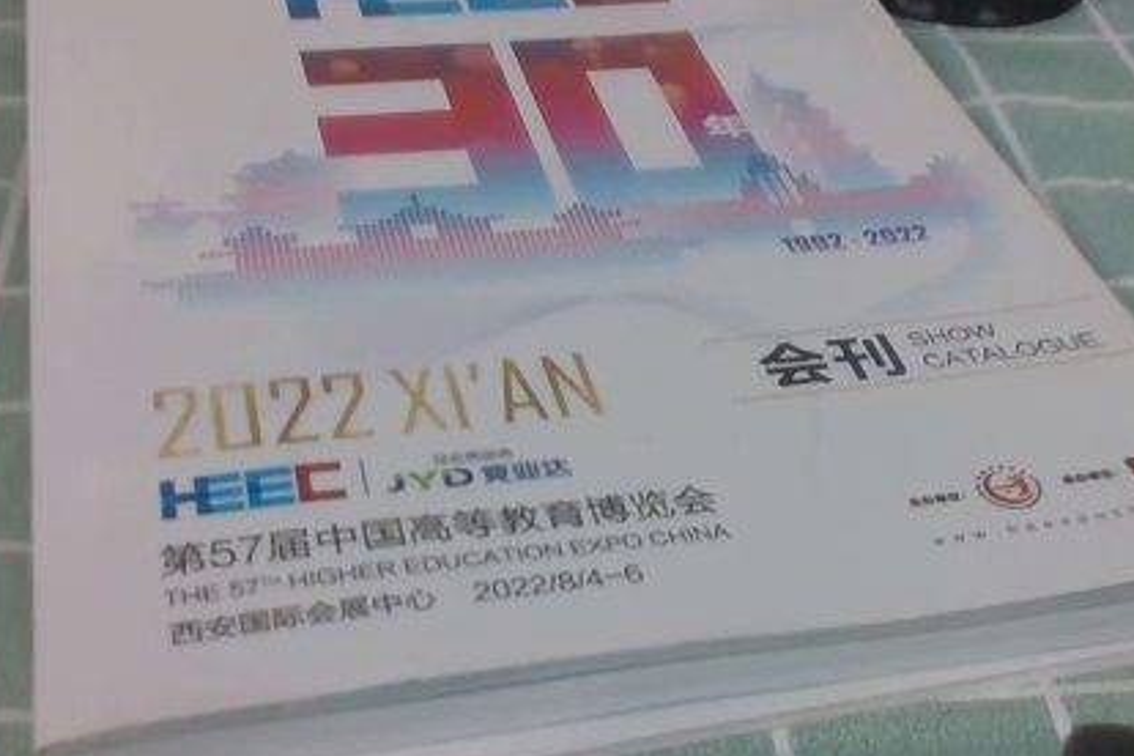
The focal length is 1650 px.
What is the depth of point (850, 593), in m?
0.282
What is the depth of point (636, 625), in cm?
27.4
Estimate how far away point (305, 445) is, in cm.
30.2
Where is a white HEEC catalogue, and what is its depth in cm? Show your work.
Position in the image: (601, 310)
Edges: (31, 374), (1133, 315)
Span in the image = √((1133 - 31)² + (374 - 315)²) = 1104 px
True span ≈ 22.0 cm
Depth = focal length × true span / span in the image = 1650 × 22.0 / 1104 = 32.9 cm
